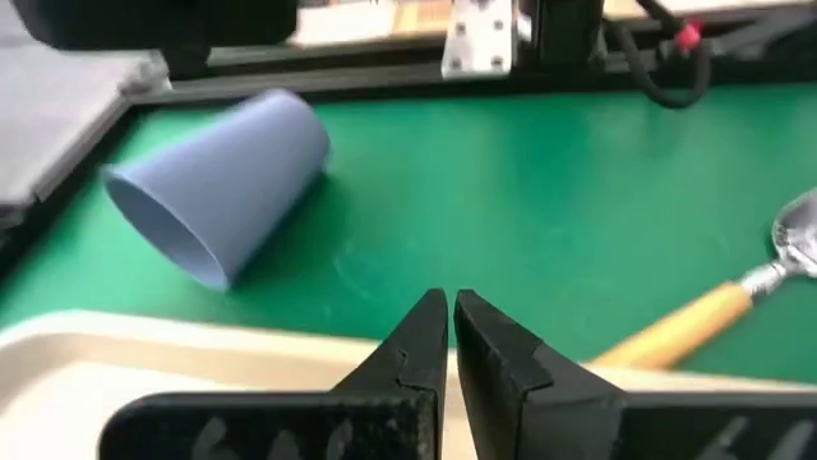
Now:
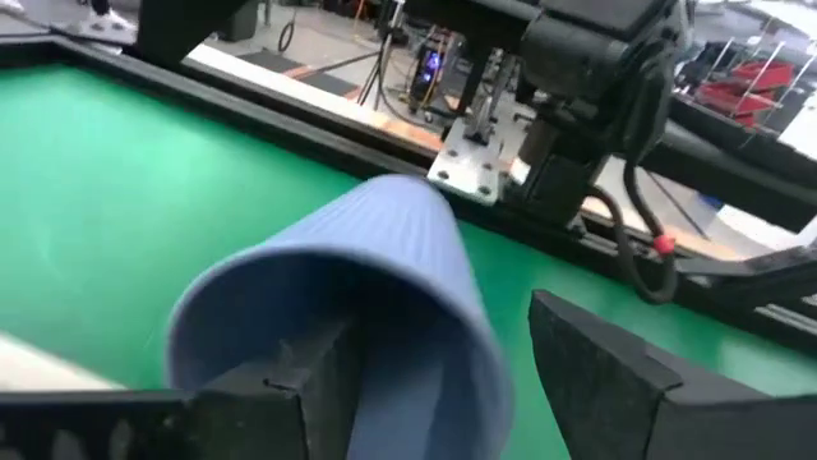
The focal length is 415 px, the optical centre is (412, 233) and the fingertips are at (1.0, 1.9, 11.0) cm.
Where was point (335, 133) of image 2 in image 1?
[348, 67]
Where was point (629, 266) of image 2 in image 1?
[648, 83]
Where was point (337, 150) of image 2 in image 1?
[355, 88]
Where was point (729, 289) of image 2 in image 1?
[788, 47]
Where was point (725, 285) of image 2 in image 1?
[780, 45]
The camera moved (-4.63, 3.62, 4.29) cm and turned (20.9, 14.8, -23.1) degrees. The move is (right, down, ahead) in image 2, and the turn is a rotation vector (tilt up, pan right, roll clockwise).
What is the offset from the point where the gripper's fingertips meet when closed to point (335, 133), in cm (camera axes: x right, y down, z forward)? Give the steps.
In image 1: (348, 67)
Lens distortion: small
Corrected for the turn = (348, 67) rotated by (-20.9, -14.8, 23.1) degrees = (284, 187)
Parallax in y = 187 - 133 = 54 px
Pixels from centre = 187 - 233 = -46 px
Depth = (focal length · move down - pixels from centre · move ahead) / parallax = (415 · 3.62 - (-46) · 4.29) / 54 = (1502.3 - (-197.34)) / 54 = 1699.64 / 54 = 31.5 cm
Right of the camera = (x - centre x) · depth / focal length = (335 - 412) · 31.5 / 415 = -5.8 cm
Down from the camera = (y - centre y) · depth / focal length = (133 - 233) · 31.5 / 415 = -7.6 cm
From the fingertips = (right, down, depth) - fingertips = (-5.8, -7.6, 31.5) - (1.0, 1.9, 11.0) = (-6.8, -9.5, 20.5) cm
Is that point where the fingertips would close? no
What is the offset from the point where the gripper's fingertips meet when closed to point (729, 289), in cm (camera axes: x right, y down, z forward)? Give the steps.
In image 1: (788, 47)
Lens distortion: small
Corrected for the turn = (788, 47) rotated by (-20.9, -14.8, 23.1) degrees = (627, 332)
Parallax in x = 627 - 729 = -102 px
Pixels from centre = 627 - 412 = 215 px
Depth = (focal length · move right - pixels from centre · move ahead) / parallax = (415 · (-4.63) - 215 · 4.29) / (-102) = (-1921.45 - 922.35) / (-102) = -2843.8 / (-102) = 27.9 cm
Right of the camera ≈ 21.7 cm
Down from the camera ≈ 3.8 cm
From the fingertips = (right, down, depth) - fingertips = (21.7, 3.8, 27.9) - (1.0, 1.9, 11.0) = (20.7, 1.9, 16.9) cm
Is that point where the fingertips would close? no
